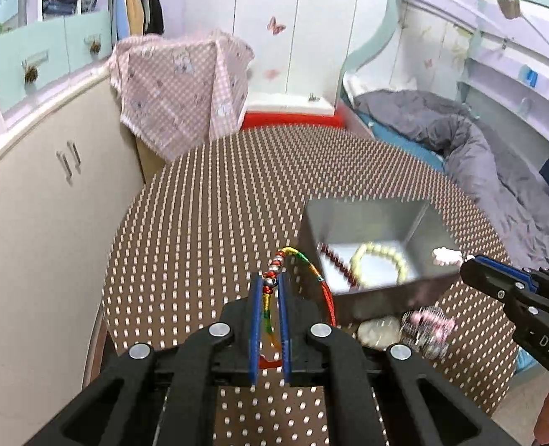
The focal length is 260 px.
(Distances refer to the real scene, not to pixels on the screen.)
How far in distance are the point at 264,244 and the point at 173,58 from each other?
94.6 cm

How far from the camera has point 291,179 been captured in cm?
35.9

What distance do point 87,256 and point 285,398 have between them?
33.89 inches

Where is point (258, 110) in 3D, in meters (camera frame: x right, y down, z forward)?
(-0.094, -0.669, 1.436)

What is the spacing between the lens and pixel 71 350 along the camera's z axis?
54.8 cm

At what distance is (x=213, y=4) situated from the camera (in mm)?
1133

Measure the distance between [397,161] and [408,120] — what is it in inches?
39.36

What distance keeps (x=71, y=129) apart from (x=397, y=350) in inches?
35.76

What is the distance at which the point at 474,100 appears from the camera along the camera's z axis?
149.4 cm

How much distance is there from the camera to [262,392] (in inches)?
6.54

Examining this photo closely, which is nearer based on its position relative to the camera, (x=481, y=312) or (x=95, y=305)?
(x=481, y=312)

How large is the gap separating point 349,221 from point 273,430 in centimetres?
20.1

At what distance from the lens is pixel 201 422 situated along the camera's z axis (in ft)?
0.134

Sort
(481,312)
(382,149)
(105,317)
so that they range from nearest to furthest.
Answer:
(105,317)
(481,312)
(382,149)

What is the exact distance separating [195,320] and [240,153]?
27.6cm

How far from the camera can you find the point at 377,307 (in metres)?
0.192

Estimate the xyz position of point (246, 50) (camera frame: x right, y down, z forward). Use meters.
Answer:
(-0.158, -0.991, 1.244)

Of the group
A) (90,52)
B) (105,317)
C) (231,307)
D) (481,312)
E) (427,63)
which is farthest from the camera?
(427,63)

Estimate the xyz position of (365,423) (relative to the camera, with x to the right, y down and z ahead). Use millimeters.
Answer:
(19, 42, 40)

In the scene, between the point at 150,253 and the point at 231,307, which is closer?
the point at 231,307

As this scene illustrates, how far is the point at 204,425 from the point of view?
0.135 feet

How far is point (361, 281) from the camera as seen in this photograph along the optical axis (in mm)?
242

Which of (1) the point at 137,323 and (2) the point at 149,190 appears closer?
(1) the point at 137,323
